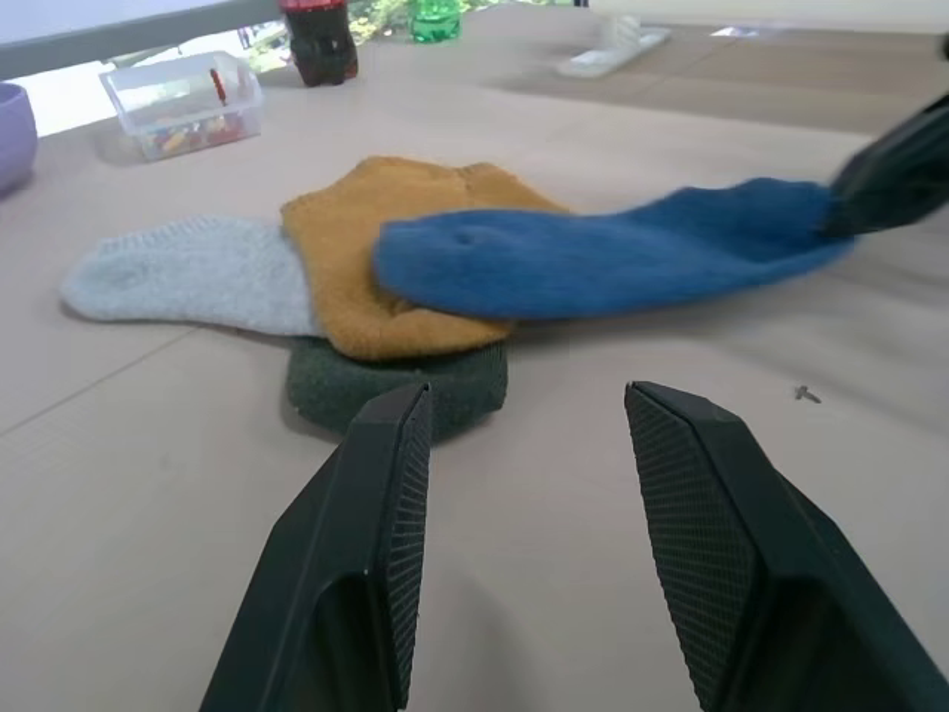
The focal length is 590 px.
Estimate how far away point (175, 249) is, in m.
0.28
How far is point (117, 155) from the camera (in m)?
0.43
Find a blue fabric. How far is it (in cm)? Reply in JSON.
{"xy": [697, 244], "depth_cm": 23.0}
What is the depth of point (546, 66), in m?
0.52
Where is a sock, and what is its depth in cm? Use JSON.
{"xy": [209, 270], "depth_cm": 26.0}
